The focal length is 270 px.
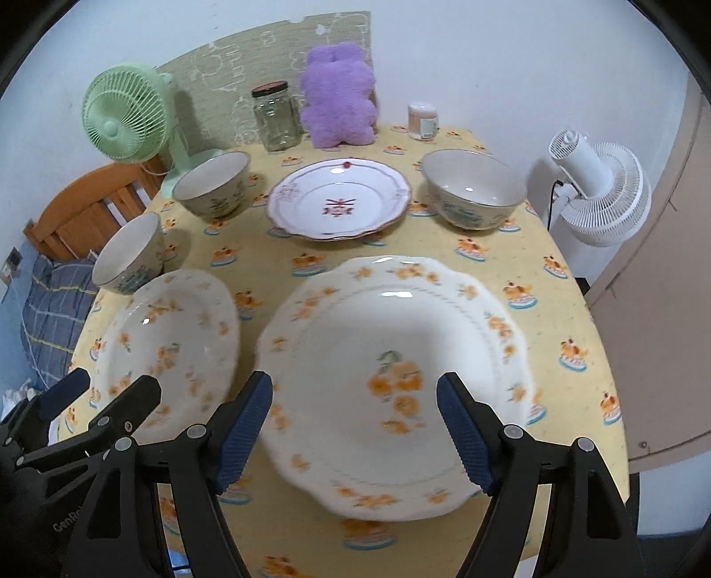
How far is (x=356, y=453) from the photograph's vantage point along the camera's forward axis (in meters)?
0.179

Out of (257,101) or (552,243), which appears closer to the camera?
(552,243)

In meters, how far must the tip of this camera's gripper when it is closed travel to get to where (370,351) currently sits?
0.098

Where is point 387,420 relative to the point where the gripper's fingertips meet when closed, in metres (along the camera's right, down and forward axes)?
(0.025, 0.052, 0.065)

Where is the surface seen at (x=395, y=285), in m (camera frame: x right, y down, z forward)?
(0.038, -0.017, 0.245)

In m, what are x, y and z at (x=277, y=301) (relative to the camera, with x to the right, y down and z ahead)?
(-0.077, -0.003, 0.271)

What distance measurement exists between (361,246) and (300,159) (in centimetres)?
25.9

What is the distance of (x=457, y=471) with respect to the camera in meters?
0.156

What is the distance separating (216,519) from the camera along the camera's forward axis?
4.1 cm

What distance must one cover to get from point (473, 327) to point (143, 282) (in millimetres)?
366

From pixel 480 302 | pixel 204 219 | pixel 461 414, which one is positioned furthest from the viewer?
pixel 204 219

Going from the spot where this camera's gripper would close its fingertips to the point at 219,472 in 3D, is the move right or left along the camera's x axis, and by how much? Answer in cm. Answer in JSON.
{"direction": "left", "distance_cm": 3.8}

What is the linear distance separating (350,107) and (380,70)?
145mm

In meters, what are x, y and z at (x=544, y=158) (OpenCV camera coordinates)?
(0.520, -0.398, 0.530)

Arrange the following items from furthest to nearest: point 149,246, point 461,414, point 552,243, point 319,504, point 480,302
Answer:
point 552,243, point 149,246, point 480,302, point 319,504, point 461,414

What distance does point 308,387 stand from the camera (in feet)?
0.688

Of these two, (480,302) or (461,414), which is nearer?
(461,414)

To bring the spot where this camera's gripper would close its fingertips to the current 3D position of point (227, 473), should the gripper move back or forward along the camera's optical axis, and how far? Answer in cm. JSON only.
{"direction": "back", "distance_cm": 6.6}

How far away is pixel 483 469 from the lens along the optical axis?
0.063 metres

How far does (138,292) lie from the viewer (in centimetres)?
25.6

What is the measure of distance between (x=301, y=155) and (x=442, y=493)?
524 mm

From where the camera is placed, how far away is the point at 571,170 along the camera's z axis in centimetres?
38.7

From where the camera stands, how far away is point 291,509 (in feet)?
0.536

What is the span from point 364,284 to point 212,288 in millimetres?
150

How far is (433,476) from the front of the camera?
0.158 m

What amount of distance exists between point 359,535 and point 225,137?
73.4 centimetres

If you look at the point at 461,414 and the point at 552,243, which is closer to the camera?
the point at 461,414
